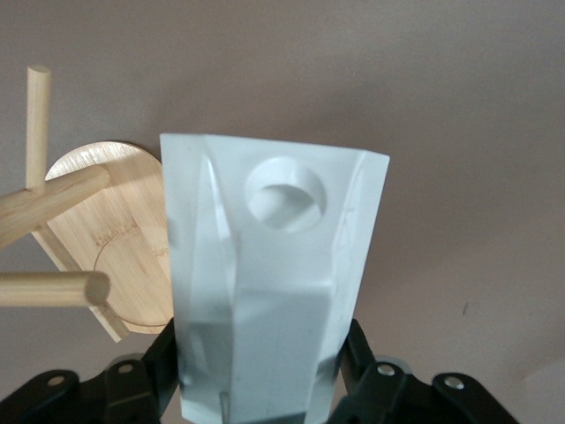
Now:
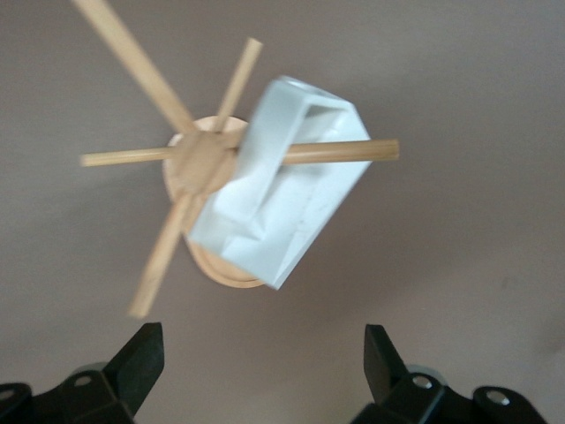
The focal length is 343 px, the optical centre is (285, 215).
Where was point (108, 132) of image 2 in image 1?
out of view
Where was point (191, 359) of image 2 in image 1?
hidden
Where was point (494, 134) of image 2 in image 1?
[446, 143]
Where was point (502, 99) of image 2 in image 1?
[454, 102]
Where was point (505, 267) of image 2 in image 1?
[464, 290]
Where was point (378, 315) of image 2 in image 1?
hidden
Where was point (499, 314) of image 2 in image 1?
[459, 341]
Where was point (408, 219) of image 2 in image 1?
hidden
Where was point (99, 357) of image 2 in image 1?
out of view
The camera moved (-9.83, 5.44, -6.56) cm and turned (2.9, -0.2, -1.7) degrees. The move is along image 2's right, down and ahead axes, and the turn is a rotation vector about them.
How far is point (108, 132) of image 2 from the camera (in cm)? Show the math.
In image 1: out of view, so can't triangulate
Depth by eye ≈ 38.7 cm
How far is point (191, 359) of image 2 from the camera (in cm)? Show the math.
In image 1: hidden, so can't triangulate
Depth by eye ≈ 46.8 cm
